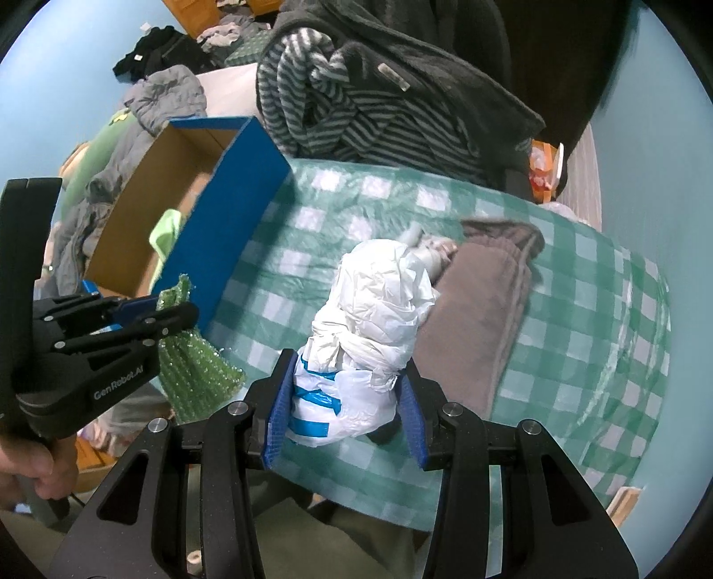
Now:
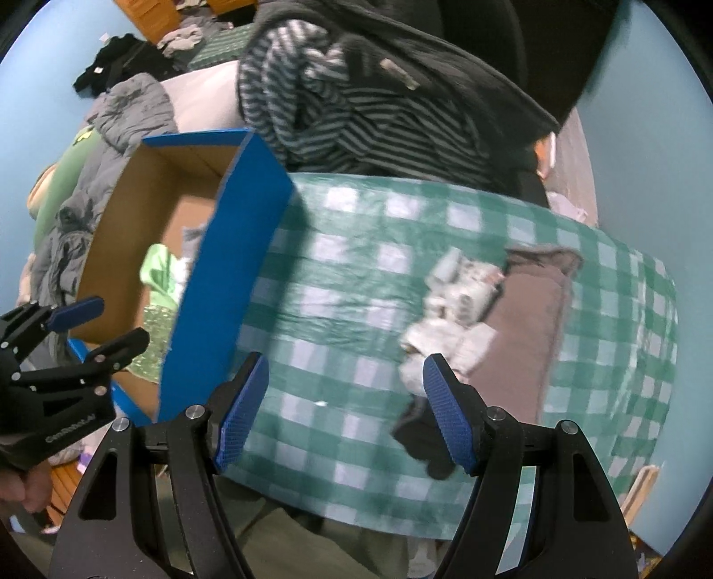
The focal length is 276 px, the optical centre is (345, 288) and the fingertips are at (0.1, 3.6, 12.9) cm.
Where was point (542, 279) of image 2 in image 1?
[492, 249]
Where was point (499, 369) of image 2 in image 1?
[443, 333]
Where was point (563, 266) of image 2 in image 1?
[516, 239]
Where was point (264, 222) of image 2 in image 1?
[258, 195]
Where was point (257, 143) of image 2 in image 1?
[254, 127]
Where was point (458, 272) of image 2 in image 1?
[417, 244]
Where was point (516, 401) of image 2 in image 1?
[463, 374]
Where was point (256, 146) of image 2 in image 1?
[253, 130]
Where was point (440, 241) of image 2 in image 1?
[406, 217]
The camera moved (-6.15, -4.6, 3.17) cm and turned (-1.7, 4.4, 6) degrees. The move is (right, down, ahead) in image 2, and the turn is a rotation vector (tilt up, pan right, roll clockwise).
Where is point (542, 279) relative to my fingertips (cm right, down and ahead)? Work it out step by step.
Same point in image 1: (492, 249)
Lens distortion: too large to triangulate
Depth ≈ 19.3 cm
Right of the camera ≈ 17.0 cm
Down from the camera ≈ -0.8 cm
From the fingertips = (right, down, depth) - fingertips = (17.0, -0.8, 19.3) - (0.1, 3.6, 12.9) = (16.9, -4.4, 6.4) cm
Between the fingers? no
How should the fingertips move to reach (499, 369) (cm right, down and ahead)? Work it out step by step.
Same point in image 1: (443, 333)
Lens distortion: too large to triangulate
Depth ≈ 20.1 cm
Right of the camera ≈ 13.1 cm
Down from the camera ≈ 6.9 cm
From the fingertips = (right, down, depth) - fingertips = (13.1, 6.9, 20.1) - (0.1, 3.6, 12.9) = (13.0, 3.3, 7.2) cm
Between the fingers? no
